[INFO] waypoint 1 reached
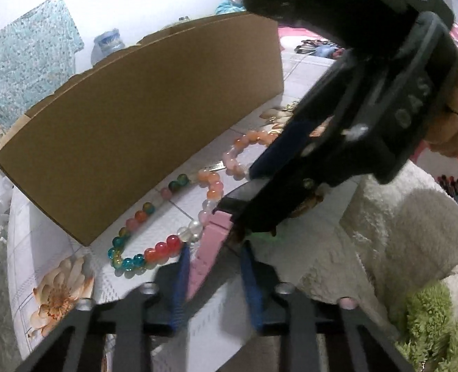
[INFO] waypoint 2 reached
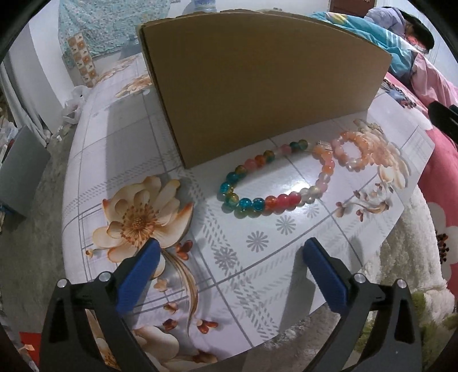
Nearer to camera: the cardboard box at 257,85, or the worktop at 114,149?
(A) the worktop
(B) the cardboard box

(B)

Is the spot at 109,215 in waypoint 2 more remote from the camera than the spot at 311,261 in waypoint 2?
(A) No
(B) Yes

(B)

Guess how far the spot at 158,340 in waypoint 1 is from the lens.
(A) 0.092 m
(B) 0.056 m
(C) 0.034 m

(A)

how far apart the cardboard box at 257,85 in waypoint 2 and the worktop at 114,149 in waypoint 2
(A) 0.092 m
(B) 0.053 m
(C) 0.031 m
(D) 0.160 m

(D)

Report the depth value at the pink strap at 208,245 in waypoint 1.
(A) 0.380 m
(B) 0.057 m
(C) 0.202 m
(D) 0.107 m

(D)

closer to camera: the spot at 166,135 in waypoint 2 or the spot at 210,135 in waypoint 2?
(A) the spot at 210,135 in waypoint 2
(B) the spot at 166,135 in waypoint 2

(A)

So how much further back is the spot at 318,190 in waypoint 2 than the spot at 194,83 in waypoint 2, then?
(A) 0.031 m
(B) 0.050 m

(B)

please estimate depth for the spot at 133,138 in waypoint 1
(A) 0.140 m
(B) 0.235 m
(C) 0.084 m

(A)

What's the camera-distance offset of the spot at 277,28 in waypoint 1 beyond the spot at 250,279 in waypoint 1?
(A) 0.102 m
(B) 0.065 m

(A)

